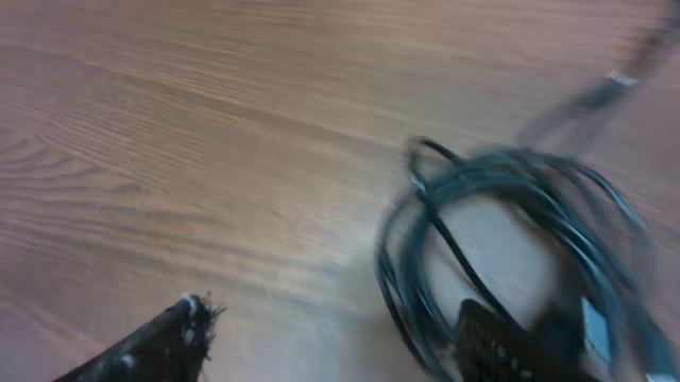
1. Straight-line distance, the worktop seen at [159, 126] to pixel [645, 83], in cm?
36.7 centimeters
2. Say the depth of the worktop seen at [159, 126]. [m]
0.300 meters
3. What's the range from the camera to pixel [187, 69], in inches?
12.2 inches
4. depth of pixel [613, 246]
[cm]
20.6 centimeters
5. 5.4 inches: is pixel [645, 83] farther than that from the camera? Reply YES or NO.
YES
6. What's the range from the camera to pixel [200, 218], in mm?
268 millimeters
